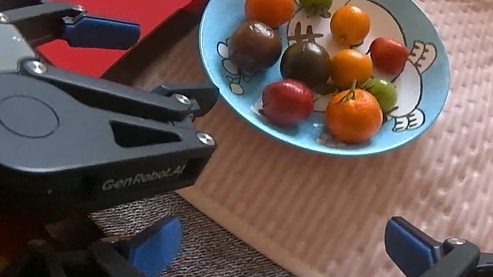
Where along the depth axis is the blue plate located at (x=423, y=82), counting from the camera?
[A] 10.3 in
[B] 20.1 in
[A]
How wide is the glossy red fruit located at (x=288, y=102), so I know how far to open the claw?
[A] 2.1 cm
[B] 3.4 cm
[B]
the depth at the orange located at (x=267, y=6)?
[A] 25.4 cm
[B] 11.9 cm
[A]
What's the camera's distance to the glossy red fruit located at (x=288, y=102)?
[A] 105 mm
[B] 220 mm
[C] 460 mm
[B]
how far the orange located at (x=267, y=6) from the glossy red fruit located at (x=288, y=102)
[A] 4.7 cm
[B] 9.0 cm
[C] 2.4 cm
[B]
